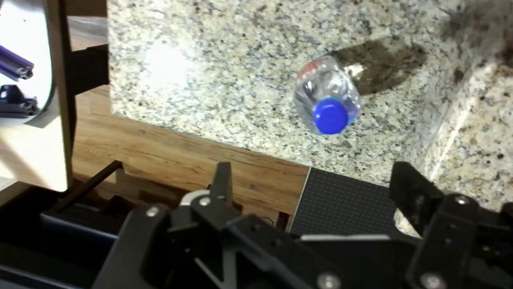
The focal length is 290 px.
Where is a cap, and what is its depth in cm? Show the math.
Pixel: (330, 113)
Edge pixels: (330, 97), (330, 134)
Apparent span = 134 − 97 = 37 px
Actual span ≈ 3.3 cm
Depth = focal length × actual span ÷ apparent span = 290 × 3.3 ÷ 37 = 25.9 cm
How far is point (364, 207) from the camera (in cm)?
146.9
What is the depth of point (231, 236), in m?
0.091
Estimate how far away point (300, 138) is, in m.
0.469
